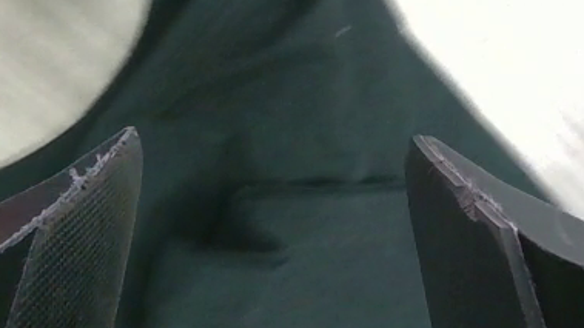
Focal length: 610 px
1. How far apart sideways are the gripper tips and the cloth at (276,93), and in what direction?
left: 0.2 centimetres
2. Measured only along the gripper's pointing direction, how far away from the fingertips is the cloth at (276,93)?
roughly 5.4 centimetres
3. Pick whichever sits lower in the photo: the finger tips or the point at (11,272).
the point at (11,272)
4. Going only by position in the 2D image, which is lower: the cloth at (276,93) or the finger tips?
the finger tips
